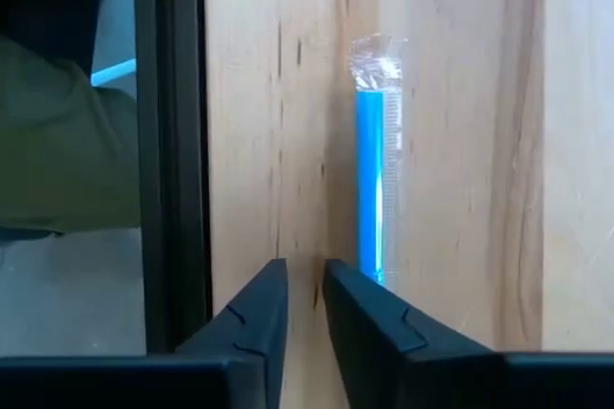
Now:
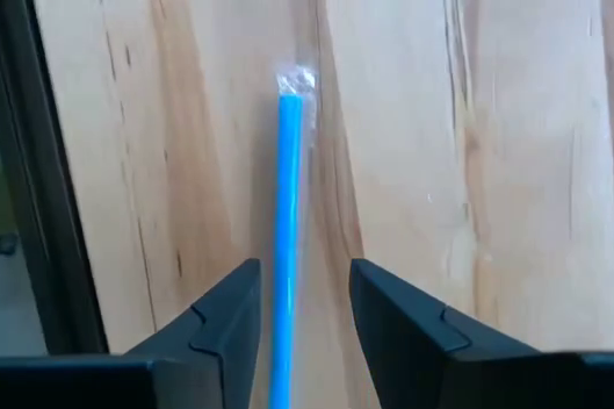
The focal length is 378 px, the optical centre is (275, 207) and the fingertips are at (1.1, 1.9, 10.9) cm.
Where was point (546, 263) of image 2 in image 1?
out of view
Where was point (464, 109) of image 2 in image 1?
out of view
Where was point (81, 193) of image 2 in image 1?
[217, 200]
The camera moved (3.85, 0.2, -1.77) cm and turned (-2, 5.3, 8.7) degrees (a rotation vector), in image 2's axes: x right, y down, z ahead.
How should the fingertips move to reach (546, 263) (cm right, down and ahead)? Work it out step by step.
In image 1: out of view, so can't triangulate
Estimated depth ≈ 12.5 cm
Right of the camera = (x − centre x) × depth ÷ focal length = (546 − 275) × 12.5 ÷ 378 = 9.0 cm
Down from the camera = (y − centre y) × depth ÷ focal length = (263 − 207) × 12.5 ÷ 378 = 1.9 cm
Offset = (right, down, depth) − fingertips = (9.0, 1.9, 12.5) − (1.1, 1.9, 10.9) = (7.9, 0.0, 1.6) cm
Between the fingers? no
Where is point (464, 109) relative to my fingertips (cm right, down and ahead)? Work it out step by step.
In image 1: out of view, so can't triangulate
Estimated depth ≈ 12.2 cm
Right of the camera = (x − centre x) × depth ÷ focal length = (464 − 275) × 12.2 ÷ 378 = 6.1 cm
Down from the camera = (y − centre y) × depth ÷ focal length = (109 − 207) × 12.2 ÷ 378 = -3.2 cm
Offset = (right, down, depth) − fingertips = (6.1, -3.2, 12.2) − (1.1, 1.9, 10.9) = (5.0, -5.1, 1.3) cm
Between the fingers? no
